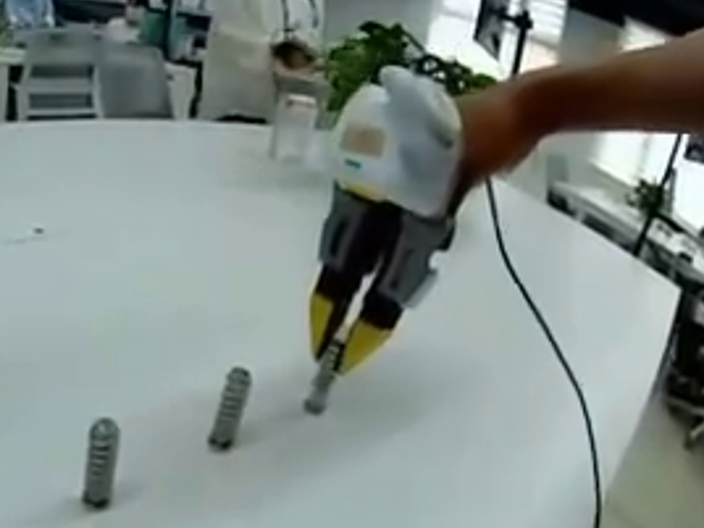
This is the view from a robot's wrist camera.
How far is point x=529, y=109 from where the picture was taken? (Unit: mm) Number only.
357

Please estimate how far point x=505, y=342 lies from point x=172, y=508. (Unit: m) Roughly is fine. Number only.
0.48

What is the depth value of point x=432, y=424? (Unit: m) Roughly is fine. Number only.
0.45

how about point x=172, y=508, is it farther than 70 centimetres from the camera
no

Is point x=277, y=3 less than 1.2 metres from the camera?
no

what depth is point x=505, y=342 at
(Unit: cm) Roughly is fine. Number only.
66

